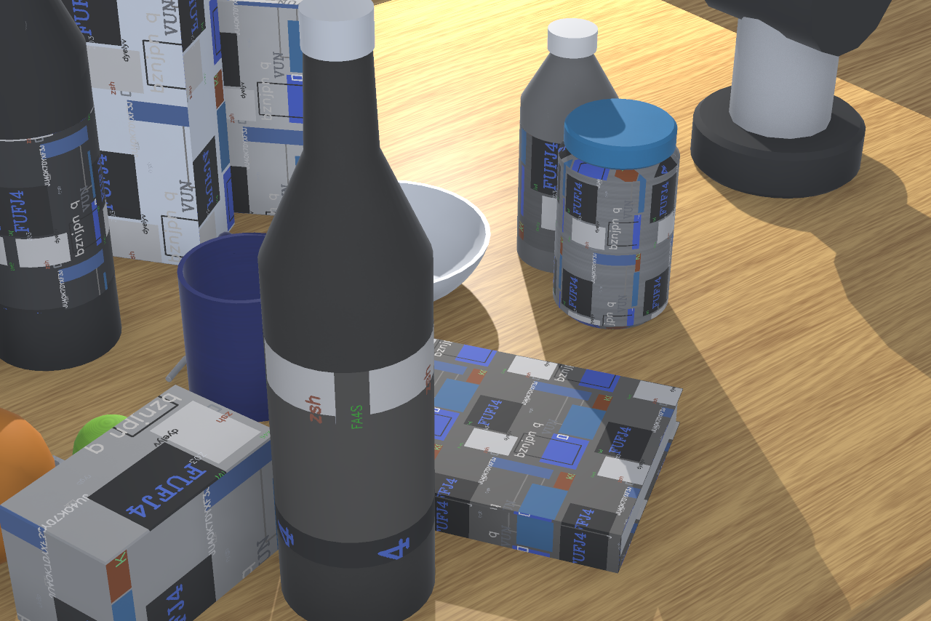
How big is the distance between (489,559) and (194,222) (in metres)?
0.332

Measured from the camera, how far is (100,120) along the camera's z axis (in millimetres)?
1040

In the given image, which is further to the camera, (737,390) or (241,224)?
(241,224)

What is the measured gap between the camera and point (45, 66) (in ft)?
2.927

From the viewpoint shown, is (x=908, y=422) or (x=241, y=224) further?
(x=241, y=224)

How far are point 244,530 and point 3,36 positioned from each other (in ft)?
0.943

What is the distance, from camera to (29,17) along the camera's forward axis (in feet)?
2.906

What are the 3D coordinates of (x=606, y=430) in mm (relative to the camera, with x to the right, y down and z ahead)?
(75, 64, 902)

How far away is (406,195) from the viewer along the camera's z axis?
1102 mm

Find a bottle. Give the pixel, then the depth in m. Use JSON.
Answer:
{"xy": [348, 348], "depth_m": 0.719}

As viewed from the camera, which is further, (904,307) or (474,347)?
(904,307)

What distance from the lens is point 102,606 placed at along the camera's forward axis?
760 millimetres

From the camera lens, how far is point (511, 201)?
1.158 m

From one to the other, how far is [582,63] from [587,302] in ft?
0.469

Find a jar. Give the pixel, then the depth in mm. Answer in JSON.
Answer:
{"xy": [615, 213], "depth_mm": 976}

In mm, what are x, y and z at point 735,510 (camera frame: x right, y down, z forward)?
(140, 104, 884)

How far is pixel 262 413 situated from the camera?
3.097ft

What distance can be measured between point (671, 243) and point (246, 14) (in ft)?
0.987

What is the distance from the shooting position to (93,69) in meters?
1.022
